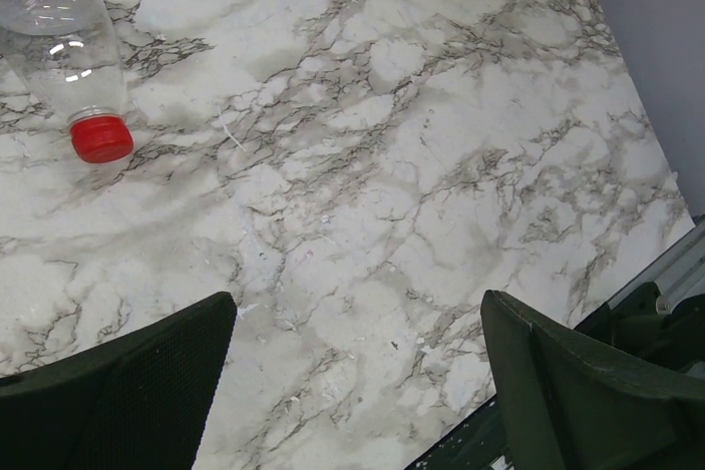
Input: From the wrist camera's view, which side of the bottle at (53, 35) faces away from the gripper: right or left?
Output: left
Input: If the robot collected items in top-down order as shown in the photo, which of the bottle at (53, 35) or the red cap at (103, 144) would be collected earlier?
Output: the bottle
